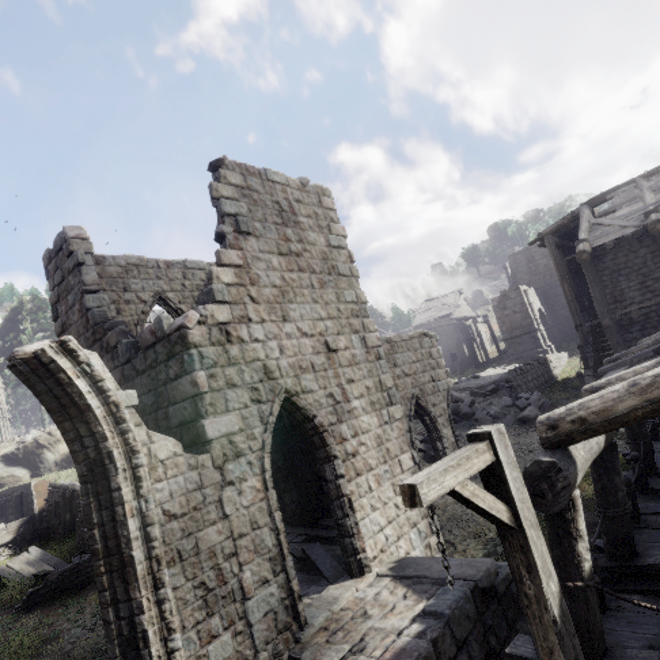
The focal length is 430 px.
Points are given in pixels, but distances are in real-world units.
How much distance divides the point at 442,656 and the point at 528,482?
335cm

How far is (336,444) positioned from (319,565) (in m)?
2.95

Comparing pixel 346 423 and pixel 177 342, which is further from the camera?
pixel 346 423

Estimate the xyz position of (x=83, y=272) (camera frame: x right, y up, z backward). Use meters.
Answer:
(-6.21, 1.46, -10.69)

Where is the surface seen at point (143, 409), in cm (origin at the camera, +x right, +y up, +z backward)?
(-386, -162, -888)

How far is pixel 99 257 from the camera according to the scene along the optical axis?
1283 centimetres

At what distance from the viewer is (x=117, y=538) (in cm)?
604

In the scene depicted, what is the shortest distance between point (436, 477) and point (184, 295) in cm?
1273

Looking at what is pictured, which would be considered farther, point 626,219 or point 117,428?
point 626,219

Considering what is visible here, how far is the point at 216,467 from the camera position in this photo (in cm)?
735

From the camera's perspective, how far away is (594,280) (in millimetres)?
18161

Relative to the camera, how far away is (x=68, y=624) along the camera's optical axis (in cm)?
1252

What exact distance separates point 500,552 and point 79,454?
10414 millimetres

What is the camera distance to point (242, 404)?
8.17 m

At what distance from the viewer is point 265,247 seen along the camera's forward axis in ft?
33.0

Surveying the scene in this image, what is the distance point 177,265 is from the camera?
14816mm

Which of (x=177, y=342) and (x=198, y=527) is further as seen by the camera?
(x=177, y=342)

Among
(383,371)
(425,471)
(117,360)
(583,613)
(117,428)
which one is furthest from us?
(383,371)

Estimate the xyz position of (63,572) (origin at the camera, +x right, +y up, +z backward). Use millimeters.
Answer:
(-9099, -8212, -14735)

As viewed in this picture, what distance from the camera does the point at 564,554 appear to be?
5.26 meters

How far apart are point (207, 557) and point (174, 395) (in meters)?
2.82

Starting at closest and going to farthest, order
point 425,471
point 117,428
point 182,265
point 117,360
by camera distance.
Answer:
1. point 425,471
2. point 117,428
3. point 117,360
4. point 182,265

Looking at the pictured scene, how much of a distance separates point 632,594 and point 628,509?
45.1 inches
